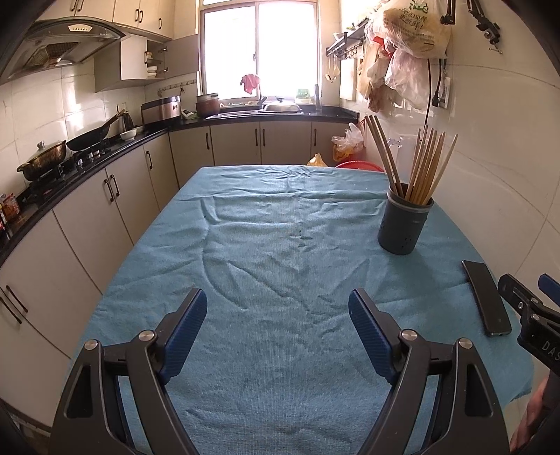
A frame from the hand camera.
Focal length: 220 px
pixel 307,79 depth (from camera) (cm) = 165.4
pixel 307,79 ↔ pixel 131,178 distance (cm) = 173.0
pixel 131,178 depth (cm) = 102.9
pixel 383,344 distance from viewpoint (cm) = 7.1
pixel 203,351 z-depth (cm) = 20.1
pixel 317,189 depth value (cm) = 52.1
